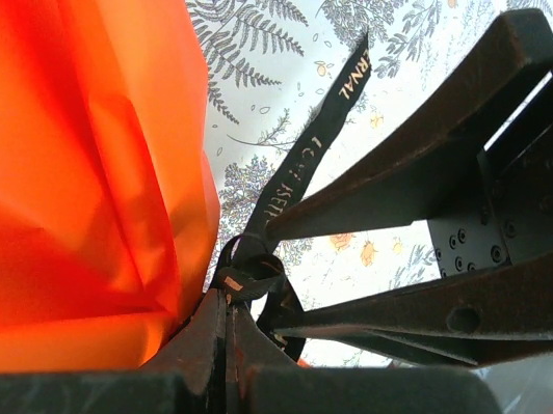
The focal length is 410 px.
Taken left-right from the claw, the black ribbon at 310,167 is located 5.7cm right.
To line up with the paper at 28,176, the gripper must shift left.
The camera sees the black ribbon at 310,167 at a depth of 27.8cm.
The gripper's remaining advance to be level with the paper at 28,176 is 1.7cm.
